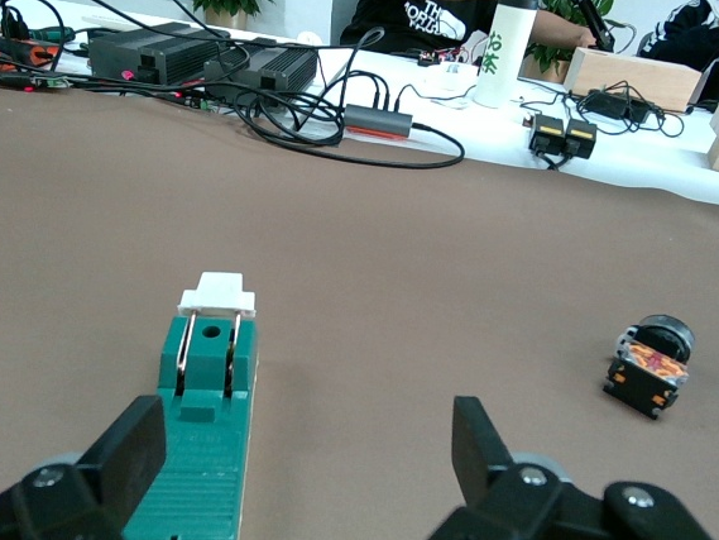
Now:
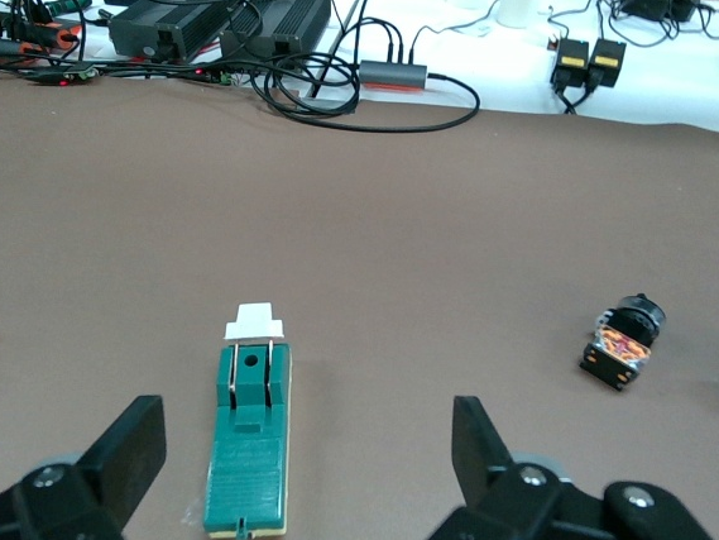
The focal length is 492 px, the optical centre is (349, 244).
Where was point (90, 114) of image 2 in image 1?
[52, 116]
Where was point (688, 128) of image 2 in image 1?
[666, 193]
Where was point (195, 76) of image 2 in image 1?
[173, 99]
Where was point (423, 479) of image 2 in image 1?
[429, 510]
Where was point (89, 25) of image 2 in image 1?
[67, 54]
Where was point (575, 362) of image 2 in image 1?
[598, 385]
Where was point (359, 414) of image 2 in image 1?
[342, 425]
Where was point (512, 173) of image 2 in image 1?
[502, 210]
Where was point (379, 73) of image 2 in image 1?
[364, 118]
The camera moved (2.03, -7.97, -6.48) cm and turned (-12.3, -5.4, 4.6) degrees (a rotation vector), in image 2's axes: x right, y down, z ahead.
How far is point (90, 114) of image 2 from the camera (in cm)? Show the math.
Same point in image 1: (52, 116)
Lens distortion: small
Without the rotation = (52, 116) rotated by (12.3, 5.4, -4.6) degrees = (79, 29)
Parallax in y = 29 - 114 = -85 px
Pixels from centre = 29 - 244 = -215 px
Depth = (focal length × move down - pixels from centre × move ahead) / parallax = (492 × (-7.97) - (-215) × (-6.48)) / (-85) = (-3921.24 - 1393.2) / (-85) = -5314.44 / (-85) = 62.5 cm
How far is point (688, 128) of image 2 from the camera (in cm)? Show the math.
Same point in image 1: (666, 193)
Lens distortion: small
Without the rotation = (666, 193) rotated by (12.3, 5.4, -4.6) degrees = (746, 43)
Parallax in y = 43 - 128 = -85 px
Pixels from centre = 43 - 244 = -201 px
Depth = (focal length × move down - pixels from centre × move ahead) / parallax = (492 × (-7.97) - (-201) × (-6.48)) / (-85) = (-3921.24 - 1302.48) / (-85) = -5223.72 / (-85) = 61.5 cm
